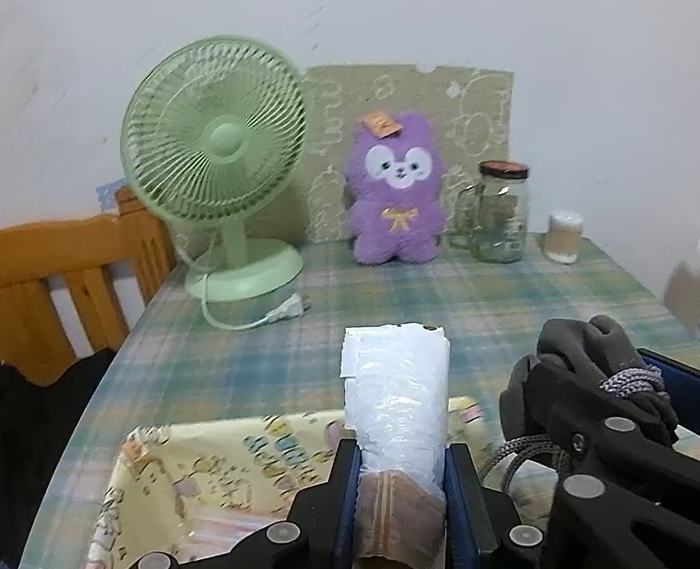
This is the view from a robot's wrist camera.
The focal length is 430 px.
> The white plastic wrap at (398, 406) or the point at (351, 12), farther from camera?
That would be the point at (351, 12).
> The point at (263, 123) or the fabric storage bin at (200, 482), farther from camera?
That would be the point at (263, 123).
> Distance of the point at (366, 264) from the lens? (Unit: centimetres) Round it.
Depth: 61 cm.
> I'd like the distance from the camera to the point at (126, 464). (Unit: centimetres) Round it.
Estimated at 19 cm.
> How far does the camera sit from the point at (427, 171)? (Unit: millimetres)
Close to 578 mm.
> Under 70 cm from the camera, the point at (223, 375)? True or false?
true
